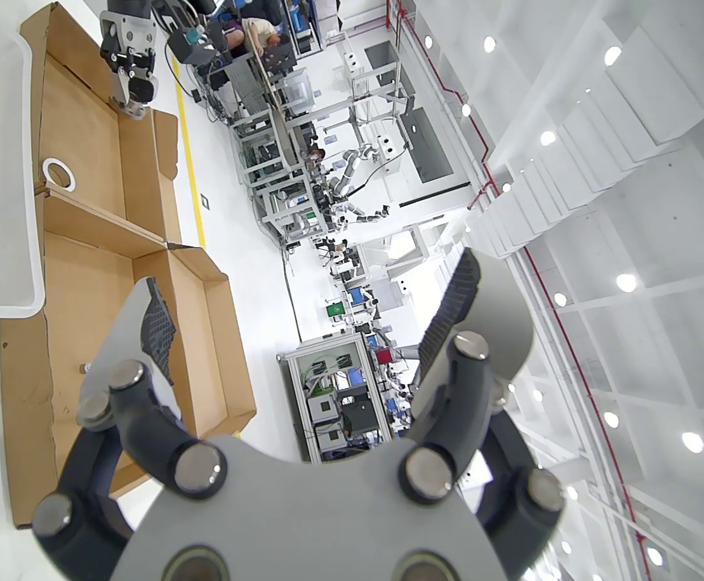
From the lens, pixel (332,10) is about 354.9 cm away.
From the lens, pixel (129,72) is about 37.4 cm away.
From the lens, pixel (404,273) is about 632.7 cm away.
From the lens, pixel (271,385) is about 273.5 cm away.
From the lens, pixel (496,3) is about 373.9 cm away.
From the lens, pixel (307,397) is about 303.6 cm away.
